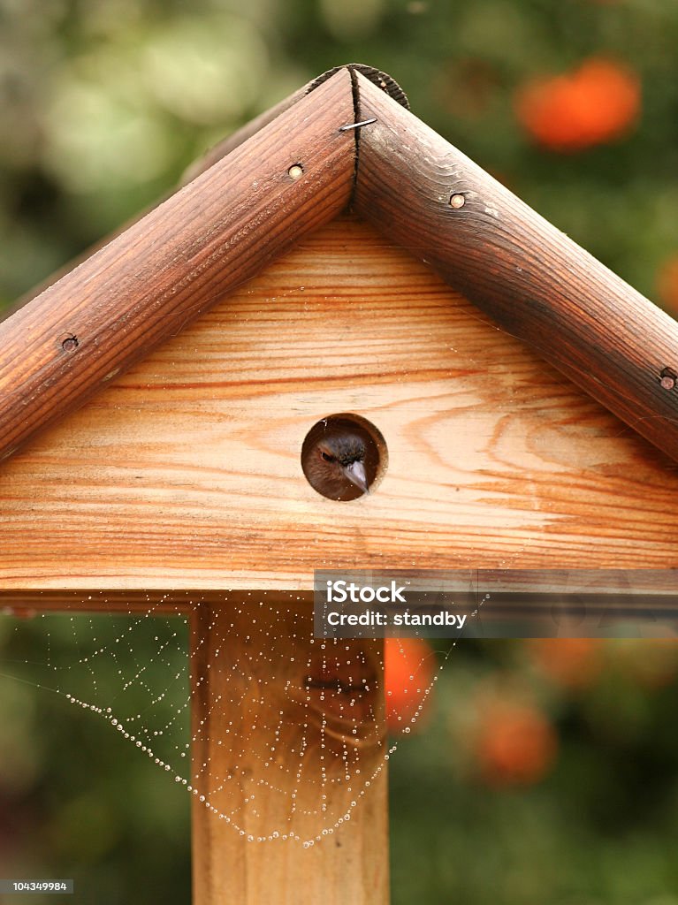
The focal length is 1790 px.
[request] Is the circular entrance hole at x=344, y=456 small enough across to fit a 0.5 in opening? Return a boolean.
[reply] False
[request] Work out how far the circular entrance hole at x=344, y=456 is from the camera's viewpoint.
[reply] That's 26.0 in.
